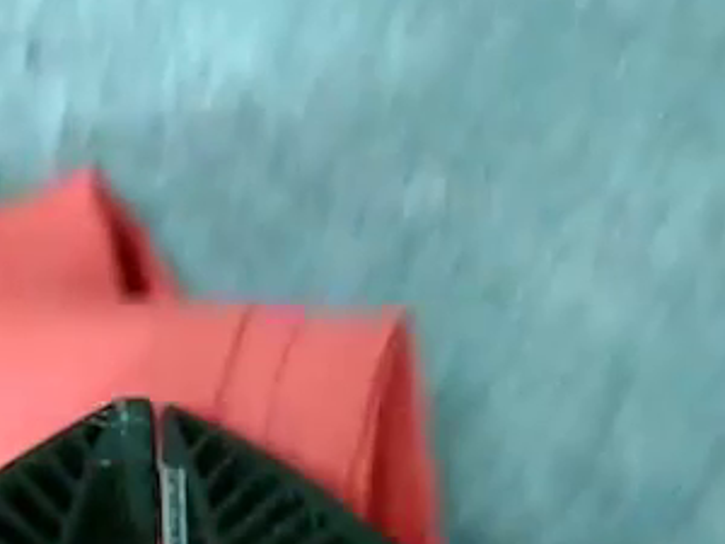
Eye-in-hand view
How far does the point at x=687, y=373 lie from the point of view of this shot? Looks like 20.6 cm.
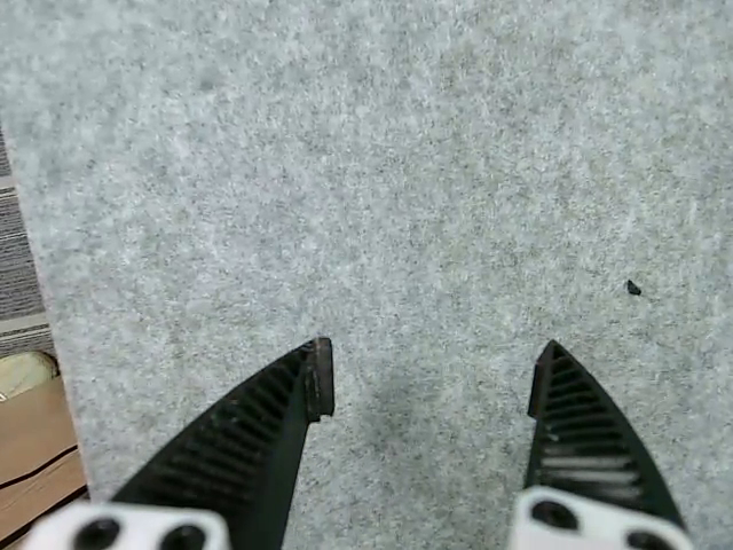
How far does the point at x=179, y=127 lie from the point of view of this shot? Looks like 17.9 cm.
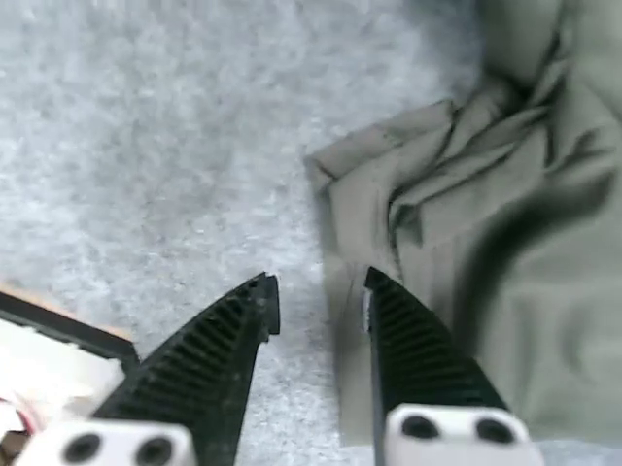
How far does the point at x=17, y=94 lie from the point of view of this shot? Looks like 11.2 cm.
